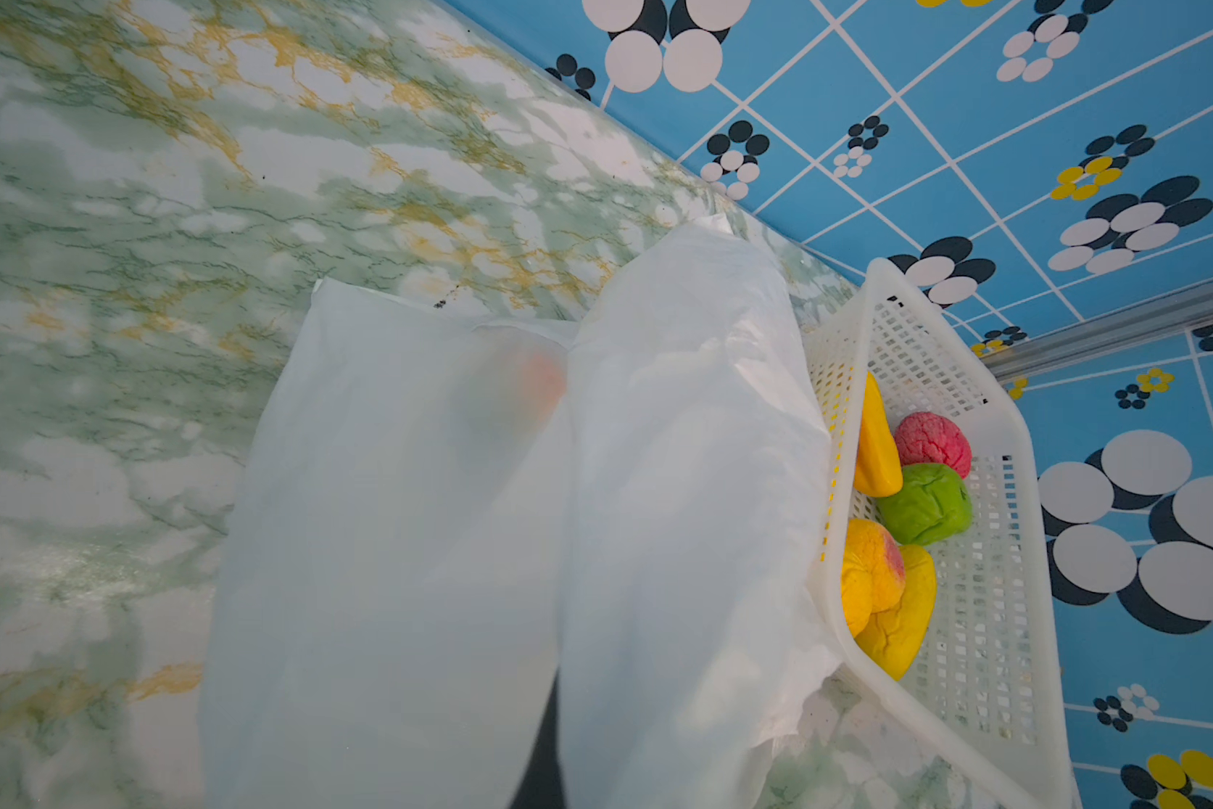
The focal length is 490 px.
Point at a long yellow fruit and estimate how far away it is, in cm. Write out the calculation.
Pixel: (879, 468)
Opposite edges: (878, 386), (878, 497)
Apparent span = 497 - 386 = 111 px
Real span ≈ 9.8 cm
Depth = focal length * real span / apparent span = 490 * 9.8 / 111 = 43.3 cm
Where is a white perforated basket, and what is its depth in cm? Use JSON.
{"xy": [976, 697], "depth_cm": 37.9}
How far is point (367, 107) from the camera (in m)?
0.34
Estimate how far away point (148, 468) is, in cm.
22.2
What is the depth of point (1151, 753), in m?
0.53
